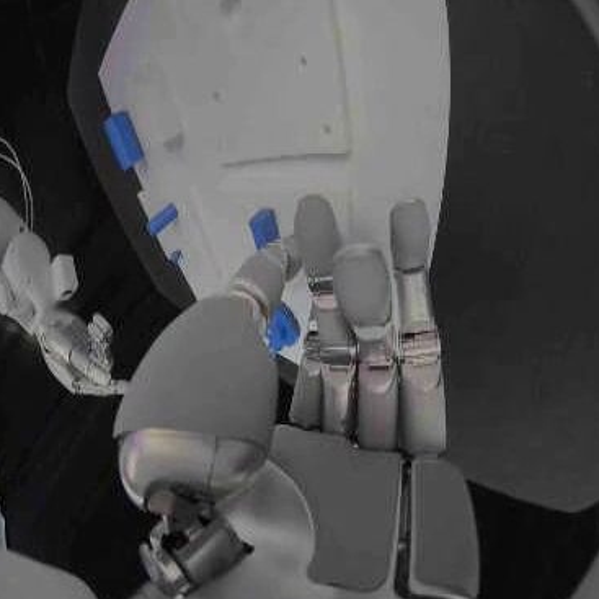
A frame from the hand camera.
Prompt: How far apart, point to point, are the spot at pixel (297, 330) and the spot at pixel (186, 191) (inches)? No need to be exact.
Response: 6in

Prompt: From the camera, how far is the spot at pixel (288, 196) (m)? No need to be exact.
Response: 0.14m

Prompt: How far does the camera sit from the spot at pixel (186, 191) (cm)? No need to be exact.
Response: 20cm

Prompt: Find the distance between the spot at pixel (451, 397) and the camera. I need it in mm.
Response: 168mm

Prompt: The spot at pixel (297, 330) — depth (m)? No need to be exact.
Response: 0.23m

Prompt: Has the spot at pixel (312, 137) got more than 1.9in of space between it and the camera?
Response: yes

